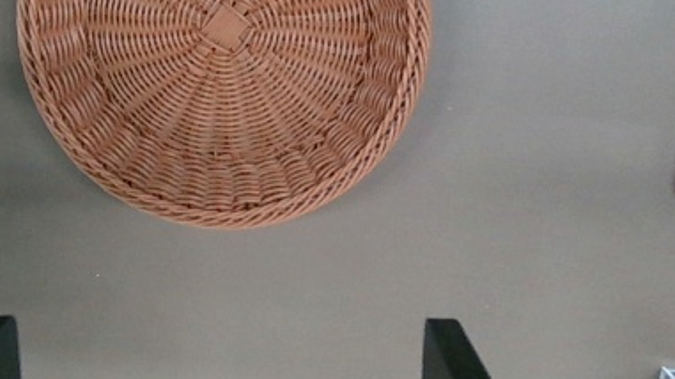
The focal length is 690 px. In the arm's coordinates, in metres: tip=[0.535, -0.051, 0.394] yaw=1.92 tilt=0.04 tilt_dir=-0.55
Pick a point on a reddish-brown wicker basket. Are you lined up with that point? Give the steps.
Reddish-brown wicker basket: at (225, 20)
Going straight down, the gripper lands at: (275, 81)
Offset right in the image ≈ -0.038 m
Offset up in the image ≈ 0.049 m
Image right, in the arm's axes = (cos(yaw), sin(yaw)) = (cos(1.92), sin(1.92)) = (-0.342, 0.940)
Image up, in the arm's axes = (-sin(yaw), cos(yaw)) = (-0.940, -0.342)
Move = offset right × image right + offset up × image up = -0.038 × (-0.342, 0.940) + 0.049 × (-0.940, -0.342) = (-0.033, -0.052) m
New position = tip + move = (0.535, -0.051) + (-0.033, -0.052) = (0.502, -0.103) m
Length of the move = √((-0.033)² + (-0.052)²) = 0.062 m
Lined up (within 0.02 m)? 0.062 ≥ 0.02, so no
